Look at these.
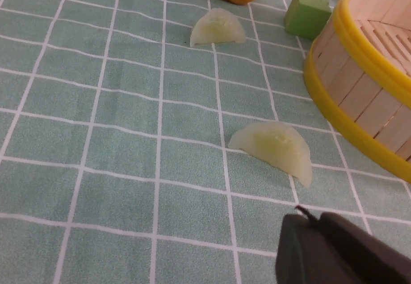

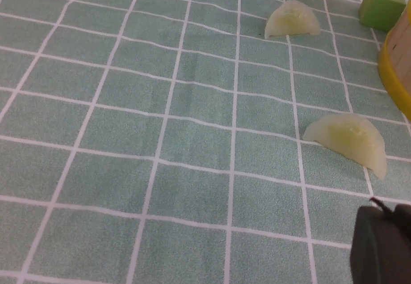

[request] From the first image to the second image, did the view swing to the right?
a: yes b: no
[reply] b: no
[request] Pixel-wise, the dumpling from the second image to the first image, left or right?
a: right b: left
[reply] b: left
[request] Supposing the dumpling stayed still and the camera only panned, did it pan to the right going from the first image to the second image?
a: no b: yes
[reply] a: no
